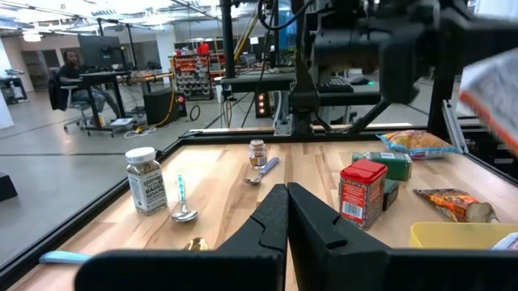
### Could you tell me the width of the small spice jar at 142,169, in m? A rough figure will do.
0.05

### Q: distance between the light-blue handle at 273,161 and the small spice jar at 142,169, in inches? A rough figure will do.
12

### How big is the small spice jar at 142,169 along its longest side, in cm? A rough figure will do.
11

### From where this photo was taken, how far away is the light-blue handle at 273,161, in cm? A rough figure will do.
62

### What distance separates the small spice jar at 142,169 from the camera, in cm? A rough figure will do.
43

